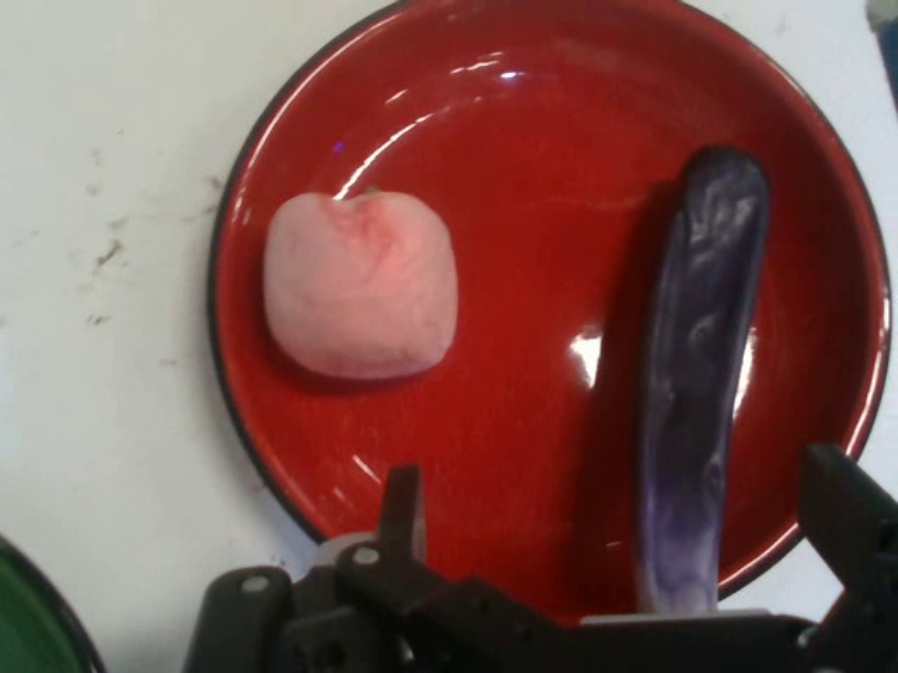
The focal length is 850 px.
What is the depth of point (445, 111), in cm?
34.5
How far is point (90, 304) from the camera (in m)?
0.324
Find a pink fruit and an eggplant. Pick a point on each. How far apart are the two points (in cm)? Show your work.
Pink fruit: pixel (362, 286), depth ≈ 26.5 cm
Eggplant: pixel (696, 380), depth ≈ 28.6 cm
Difference in the image plane ≈ 11.4 cm
Depth difference = 28.6 - 26.5 = 2.1 cm
Straight-line distance = √(difference in the image plane² + depth difference²) = √(11.4² + 2.1²) = 11.6 cm
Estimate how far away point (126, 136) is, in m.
0.339
